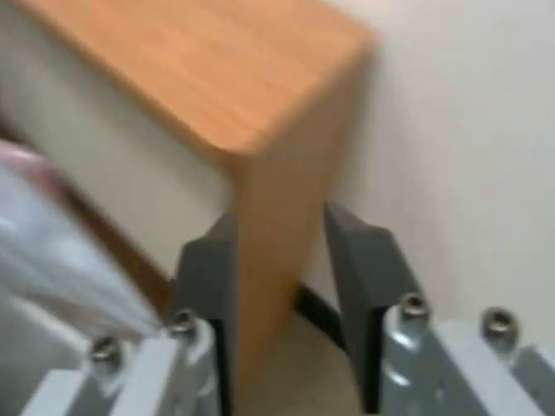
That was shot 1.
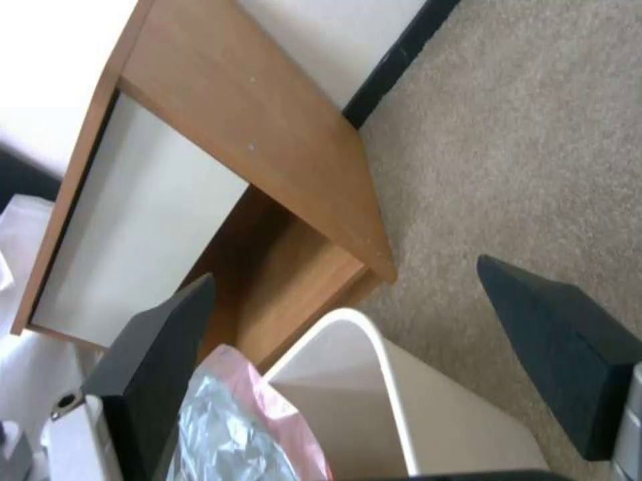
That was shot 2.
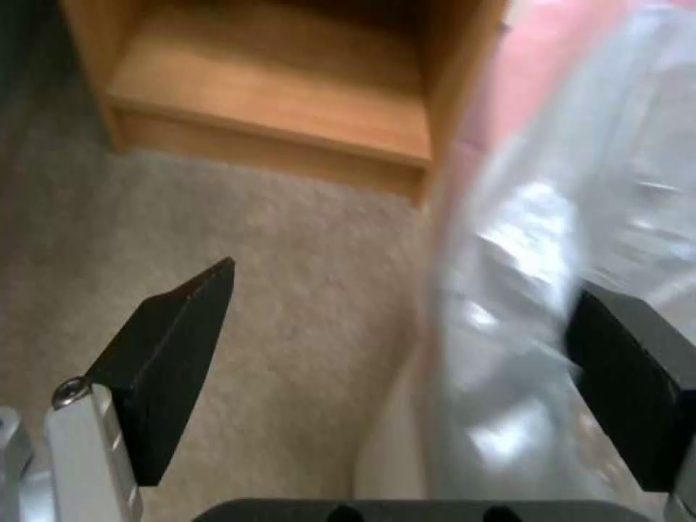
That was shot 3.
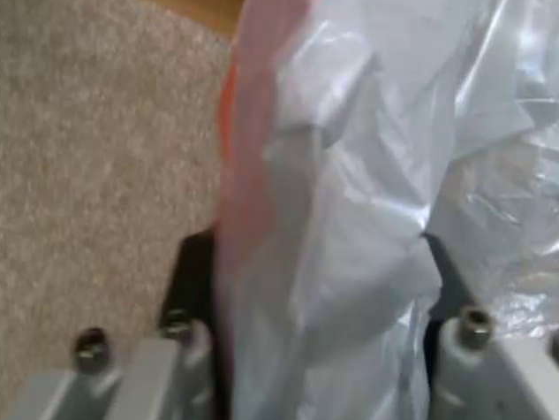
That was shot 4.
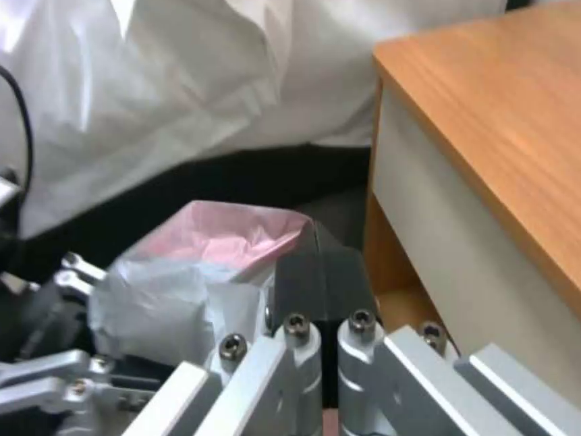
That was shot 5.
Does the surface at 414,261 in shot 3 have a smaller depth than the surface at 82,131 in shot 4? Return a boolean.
False
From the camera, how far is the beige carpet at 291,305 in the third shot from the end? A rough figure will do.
~40 cm.
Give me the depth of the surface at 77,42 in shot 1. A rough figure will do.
~35 cm.
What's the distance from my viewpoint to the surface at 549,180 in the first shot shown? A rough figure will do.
~51 cm.
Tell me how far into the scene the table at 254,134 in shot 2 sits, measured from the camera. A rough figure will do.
~42 cm.
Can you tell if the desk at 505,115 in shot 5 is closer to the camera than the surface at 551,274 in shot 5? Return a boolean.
False
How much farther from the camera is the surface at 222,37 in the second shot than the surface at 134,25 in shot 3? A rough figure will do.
7 cm.
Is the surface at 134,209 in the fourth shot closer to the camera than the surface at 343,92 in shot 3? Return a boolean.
True
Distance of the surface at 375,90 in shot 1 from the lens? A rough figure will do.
~58 cm.
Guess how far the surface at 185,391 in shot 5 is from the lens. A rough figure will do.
~7 cm.
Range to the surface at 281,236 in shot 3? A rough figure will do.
~43 cm.
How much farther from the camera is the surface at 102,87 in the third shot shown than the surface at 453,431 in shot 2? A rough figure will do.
20 cm.
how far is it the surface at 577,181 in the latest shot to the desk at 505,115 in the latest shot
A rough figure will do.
~7 cm.
